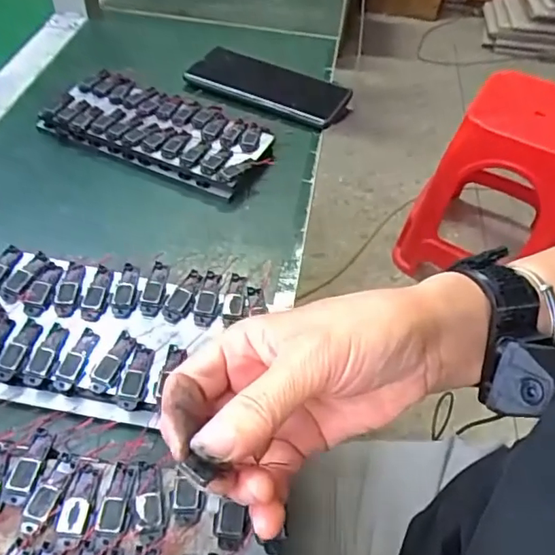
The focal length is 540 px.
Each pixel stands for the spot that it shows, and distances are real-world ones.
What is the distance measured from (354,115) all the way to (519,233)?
0.620 metres

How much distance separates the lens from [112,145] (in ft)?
1.535

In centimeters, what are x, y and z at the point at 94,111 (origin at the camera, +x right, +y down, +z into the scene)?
(-16.5, -14.9, 48.7)

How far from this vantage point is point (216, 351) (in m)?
0.243

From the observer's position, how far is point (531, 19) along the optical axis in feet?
6.503

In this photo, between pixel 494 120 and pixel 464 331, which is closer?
pixel 464 331

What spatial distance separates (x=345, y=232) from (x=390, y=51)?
948 mm

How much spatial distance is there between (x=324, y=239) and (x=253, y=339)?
3.908ft

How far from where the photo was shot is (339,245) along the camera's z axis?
1.417m

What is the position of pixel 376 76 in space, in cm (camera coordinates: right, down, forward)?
(34.4, -70.0, 187.9)

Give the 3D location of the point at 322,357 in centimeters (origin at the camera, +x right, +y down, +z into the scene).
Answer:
(1.8, 3.2, 21.9)

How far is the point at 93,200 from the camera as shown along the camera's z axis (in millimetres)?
483

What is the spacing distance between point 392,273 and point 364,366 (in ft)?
3.788

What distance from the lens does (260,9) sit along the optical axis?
80.1cm

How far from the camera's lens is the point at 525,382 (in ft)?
0.778

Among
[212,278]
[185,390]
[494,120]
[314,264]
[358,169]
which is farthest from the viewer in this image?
[358,169]

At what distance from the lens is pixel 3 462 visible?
0.277 m

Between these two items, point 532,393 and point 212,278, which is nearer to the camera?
point 532,393

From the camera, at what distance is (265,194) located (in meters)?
0.457

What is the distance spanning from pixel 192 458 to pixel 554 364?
0.159 m

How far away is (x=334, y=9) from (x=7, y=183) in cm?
61.7

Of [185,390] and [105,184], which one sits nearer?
[185,390]

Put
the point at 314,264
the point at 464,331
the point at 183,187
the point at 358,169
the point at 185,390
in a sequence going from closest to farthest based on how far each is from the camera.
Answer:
the point at 185,390
the point at 464,331
the point at 183,187
the point at 314,264
the point at 358,169
